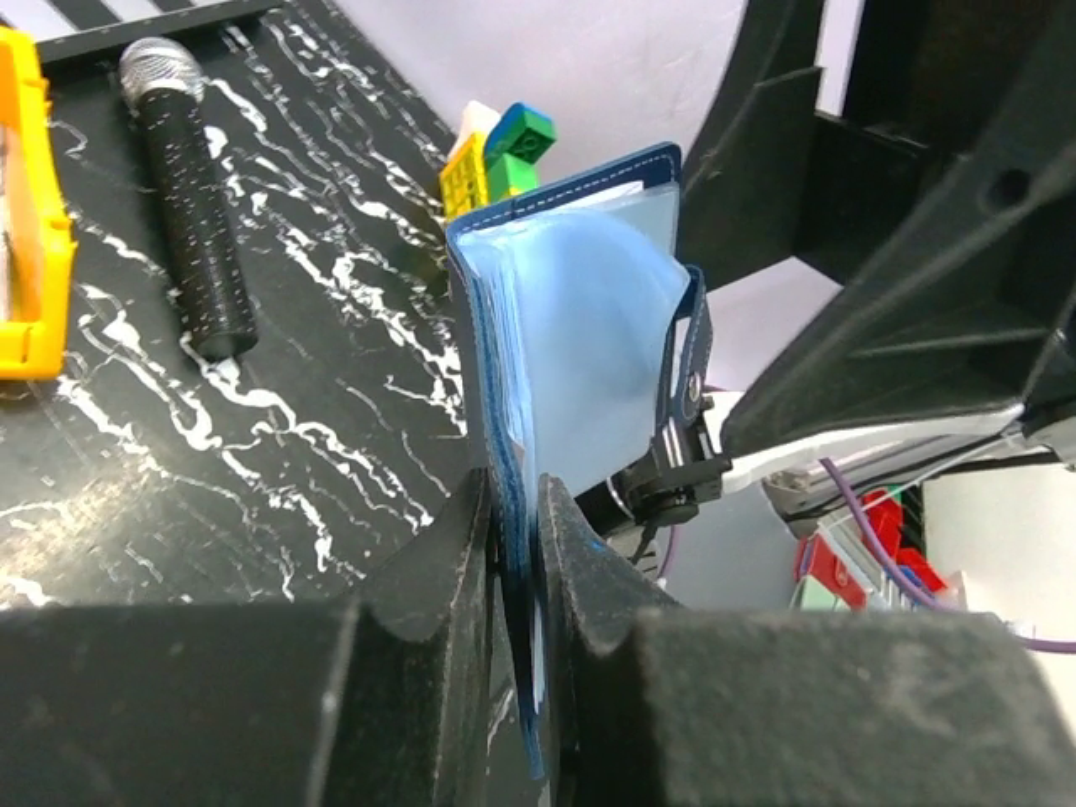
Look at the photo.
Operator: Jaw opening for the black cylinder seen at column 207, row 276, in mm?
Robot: 37 mm
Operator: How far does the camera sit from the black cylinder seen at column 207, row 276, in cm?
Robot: 40.8 cm
